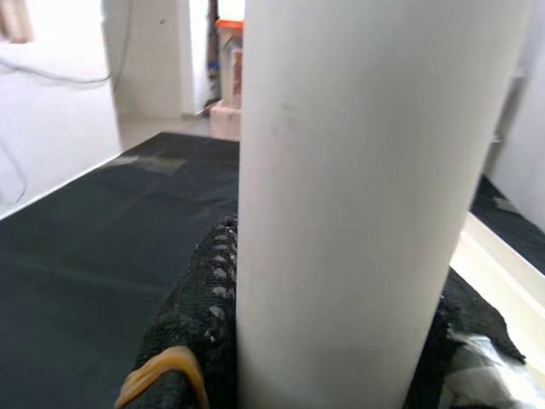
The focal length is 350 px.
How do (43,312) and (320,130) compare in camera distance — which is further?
(43,312)

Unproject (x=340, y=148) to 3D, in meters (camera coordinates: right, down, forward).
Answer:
(0.009, -0.008, 0.051)

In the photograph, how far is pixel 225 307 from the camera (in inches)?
2.39

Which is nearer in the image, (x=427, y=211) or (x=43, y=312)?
(x=427, y=211)

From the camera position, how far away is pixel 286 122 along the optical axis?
53mm

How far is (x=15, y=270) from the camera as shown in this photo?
1.305ft

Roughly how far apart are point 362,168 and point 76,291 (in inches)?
16.26

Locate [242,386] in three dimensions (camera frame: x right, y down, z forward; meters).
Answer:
(-0.007, 0.033, 0.062)

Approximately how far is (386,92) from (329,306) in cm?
3.3

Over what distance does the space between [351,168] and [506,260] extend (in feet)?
1.508

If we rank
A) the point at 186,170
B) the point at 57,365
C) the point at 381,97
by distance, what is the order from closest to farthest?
the point at 381,97 < the point at 57,365 < the point at 186,170

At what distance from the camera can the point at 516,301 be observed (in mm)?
369

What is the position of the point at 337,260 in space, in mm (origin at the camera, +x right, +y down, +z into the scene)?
(9, 9, 54)

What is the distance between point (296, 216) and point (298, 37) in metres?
0.027

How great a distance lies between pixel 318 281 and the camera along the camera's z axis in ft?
0.176

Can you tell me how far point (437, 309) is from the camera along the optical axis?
61 mm

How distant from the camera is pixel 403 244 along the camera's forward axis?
0.184 feet

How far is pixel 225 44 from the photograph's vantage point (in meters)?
1.116

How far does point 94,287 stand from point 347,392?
39.7cm

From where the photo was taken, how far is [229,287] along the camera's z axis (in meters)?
0.064

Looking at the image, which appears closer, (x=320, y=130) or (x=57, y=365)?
(x=320, y=130)

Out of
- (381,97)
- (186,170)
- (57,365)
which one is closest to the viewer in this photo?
(381,97)
